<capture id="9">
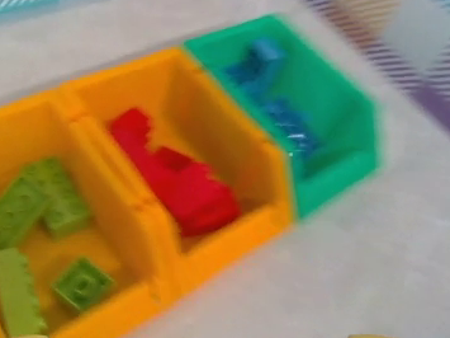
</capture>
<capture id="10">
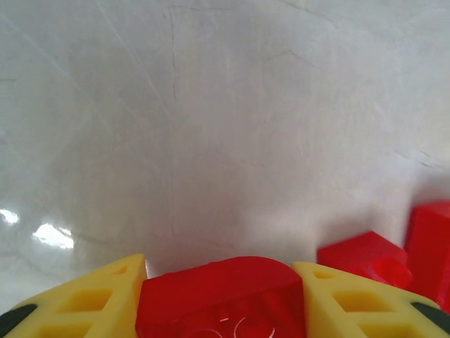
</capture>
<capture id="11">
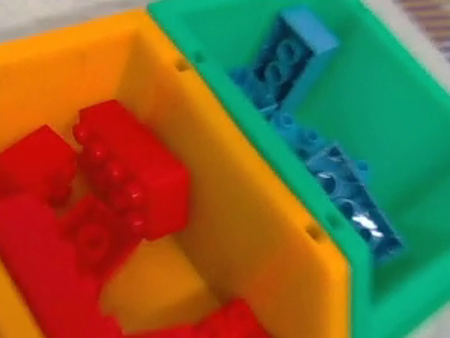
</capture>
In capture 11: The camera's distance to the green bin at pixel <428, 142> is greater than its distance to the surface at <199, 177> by 2.3 inches.
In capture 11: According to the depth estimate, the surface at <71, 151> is 10.2 inches from the camera.
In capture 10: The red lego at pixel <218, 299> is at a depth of 2.8 inches.
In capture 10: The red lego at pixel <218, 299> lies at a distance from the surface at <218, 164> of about 1.8 inches.
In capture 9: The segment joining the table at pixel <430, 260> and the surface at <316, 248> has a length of 4.4 inches.
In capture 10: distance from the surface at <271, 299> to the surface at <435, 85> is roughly 4.6 inches
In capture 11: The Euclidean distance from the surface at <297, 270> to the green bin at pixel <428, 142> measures 4.9 inches.
